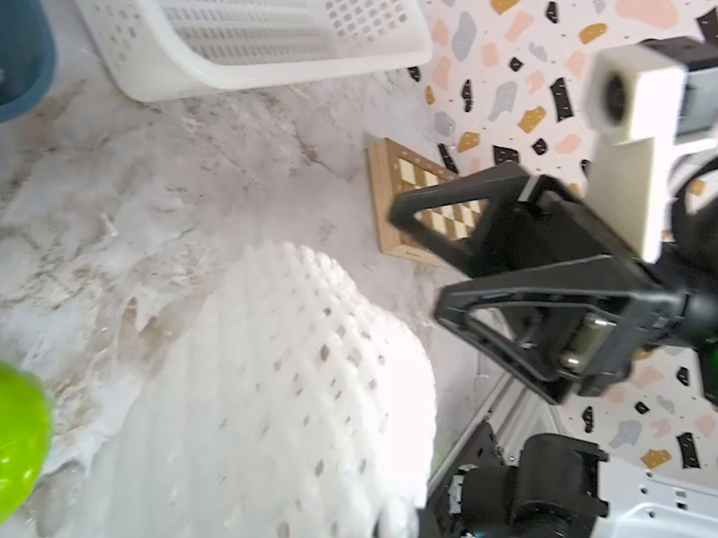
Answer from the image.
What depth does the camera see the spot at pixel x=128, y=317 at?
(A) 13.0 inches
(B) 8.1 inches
(A)
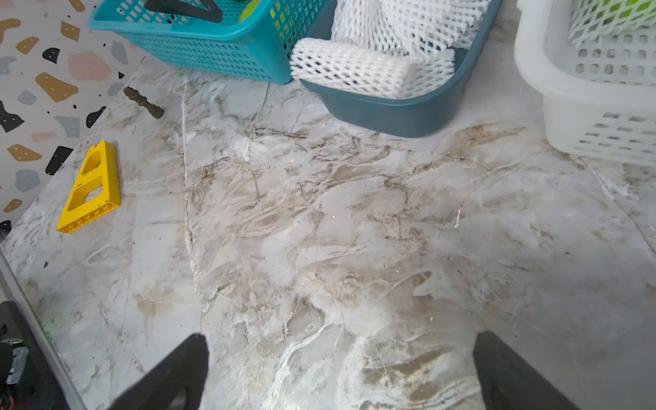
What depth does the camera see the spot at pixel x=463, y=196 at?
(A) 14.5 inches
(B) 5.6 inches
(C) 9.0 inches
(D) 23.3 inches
(C)
